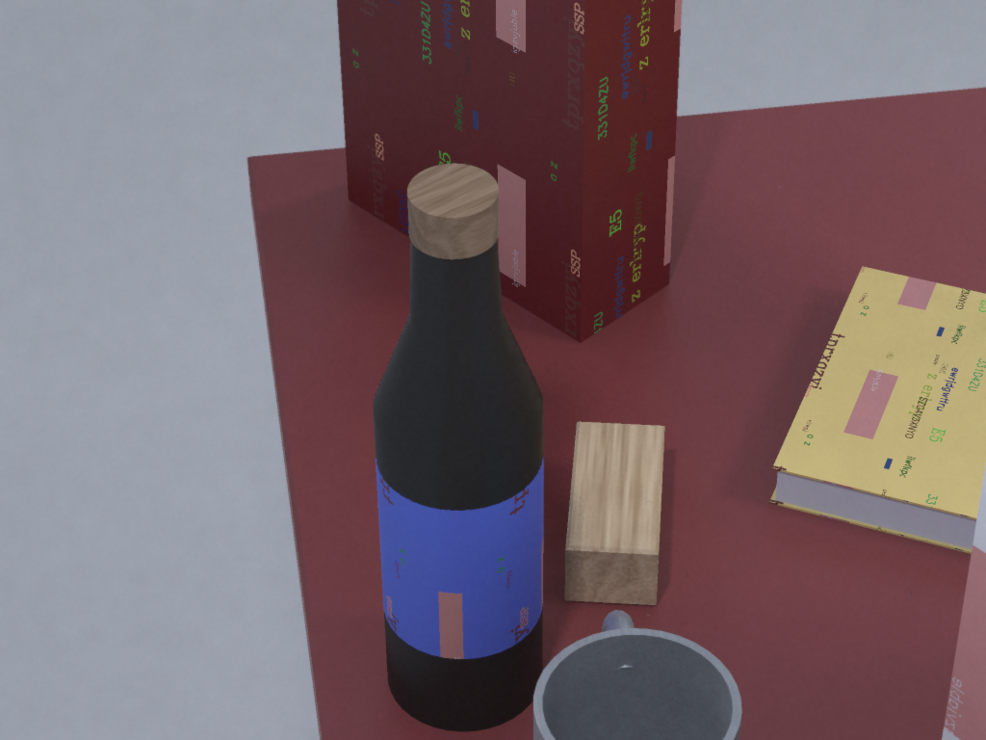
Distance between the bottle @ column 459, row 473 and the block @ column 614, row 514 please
around 5.7 inches

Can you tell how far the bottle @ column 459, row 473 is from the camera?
around 34.0 inches

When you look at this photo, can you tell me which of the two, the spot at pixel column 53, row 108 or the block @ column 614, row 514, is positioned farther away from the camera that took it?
the spot at pixel column 53, row 108

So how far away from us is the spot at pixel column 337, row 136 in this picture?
around 102.7 inches

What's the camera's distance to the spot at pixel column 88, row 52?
around 107.6 inches

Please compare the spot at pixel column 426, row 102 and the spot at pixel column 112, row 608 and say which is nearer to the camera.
the spot at pixel column 426, row 102

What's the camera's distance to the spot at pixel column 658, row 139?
around 43.0 inches

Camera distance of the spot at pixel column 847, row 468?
around 40.5 inches

